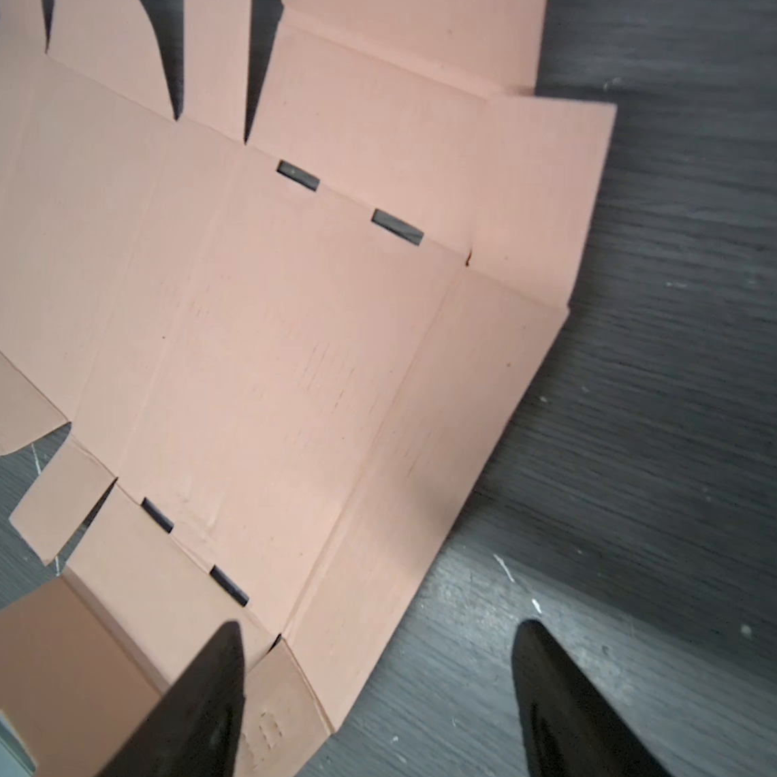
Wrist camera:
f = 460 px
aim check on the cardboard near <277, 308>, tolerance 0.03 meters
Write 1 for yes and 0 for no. 0
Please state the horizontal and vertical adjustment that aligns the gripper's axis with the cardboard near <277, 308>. 3.8 centimeters to the left / 3.3 centimeters up
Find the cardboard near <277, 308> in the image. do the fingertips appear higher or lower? lower
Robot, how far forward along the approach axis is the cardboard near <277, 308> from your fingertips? 10.5 centimeters
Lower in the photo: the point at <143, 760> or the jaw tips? the point at <143, 760>
